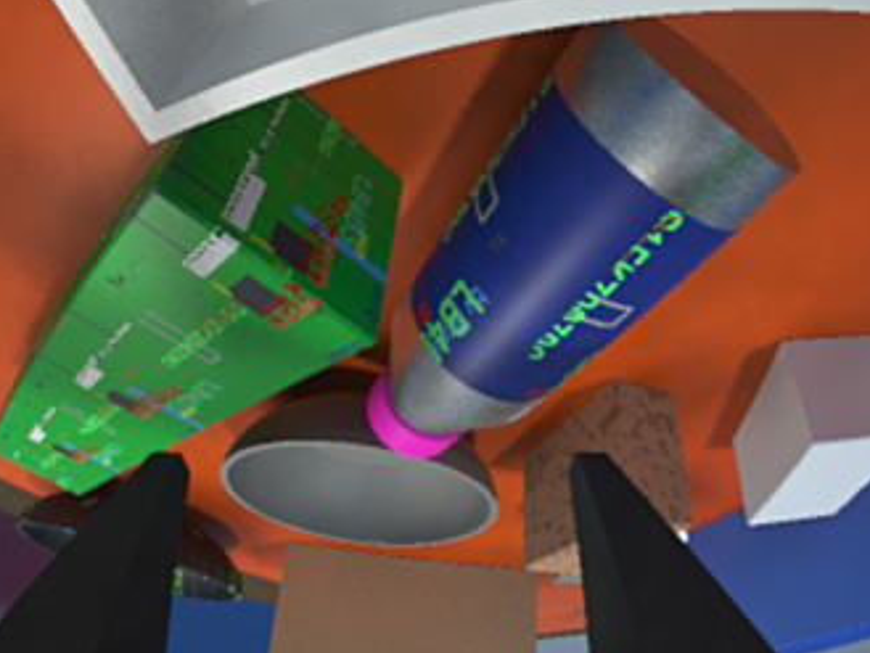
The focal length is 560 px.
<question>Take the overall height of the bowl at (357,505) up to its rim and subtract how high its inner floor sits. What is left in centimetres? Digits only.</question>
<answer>3.2</answer>
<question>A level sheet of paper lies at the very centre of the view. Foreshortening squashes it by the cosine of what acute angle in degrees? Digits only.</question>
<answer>51</answer>
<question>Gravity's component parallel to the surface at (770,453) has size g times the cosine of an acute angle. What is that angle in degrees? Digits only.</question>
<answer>0</answer>
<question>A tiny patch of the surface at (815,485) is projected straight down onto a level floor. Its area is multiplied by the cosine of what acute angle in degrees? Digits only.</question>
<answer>0</answer>
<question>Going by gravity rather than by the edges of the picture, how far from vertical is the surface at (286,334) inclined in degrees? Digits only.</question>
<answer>90</answer>
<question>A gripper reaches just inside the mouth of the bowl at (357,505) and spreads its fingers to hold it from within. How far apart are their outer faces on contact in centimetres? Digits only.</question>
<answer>10.4</answer>
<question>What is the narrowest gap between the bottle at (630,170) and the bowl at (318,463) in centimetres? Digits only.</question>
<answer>0.5</answer>
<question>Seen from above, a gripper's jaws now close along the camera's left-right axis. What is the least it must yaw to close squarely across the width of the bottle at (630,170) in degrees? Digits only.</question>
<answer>22</answer>
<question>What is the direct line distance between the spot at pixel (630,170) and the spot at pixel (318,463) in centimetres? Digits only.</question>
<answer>20.8</answer>
